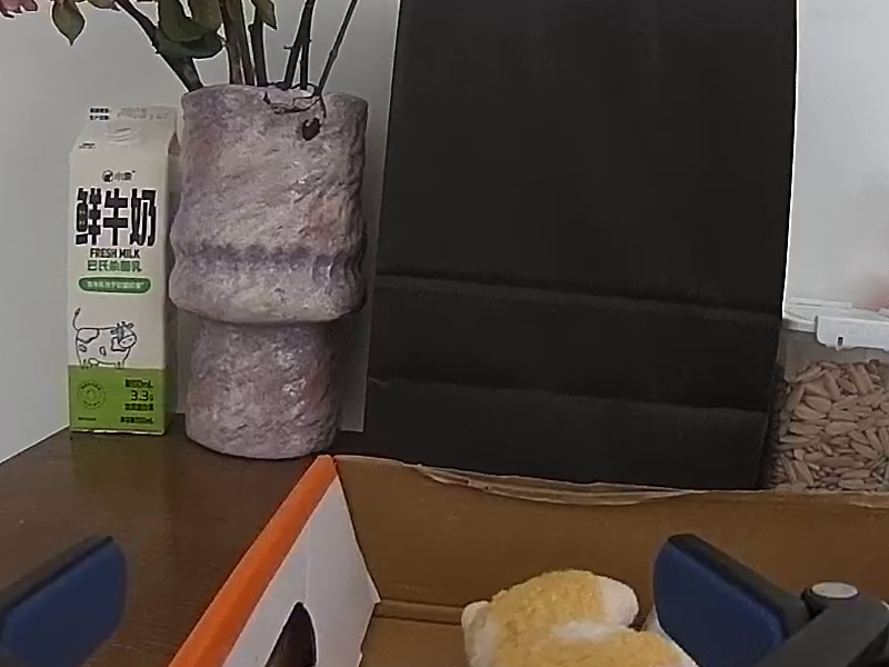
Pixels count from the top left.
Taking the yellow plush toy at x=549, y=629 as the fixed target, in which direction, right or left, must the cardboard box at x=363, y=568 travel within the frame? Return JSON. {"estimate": "right"}
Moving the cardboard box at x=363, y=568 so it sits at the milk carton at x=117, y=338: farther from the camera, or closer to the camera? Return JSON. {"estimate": "farther"}
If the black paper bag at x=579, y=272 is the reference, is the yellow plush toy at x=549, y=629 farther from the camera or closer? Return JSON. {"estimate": "closer"}
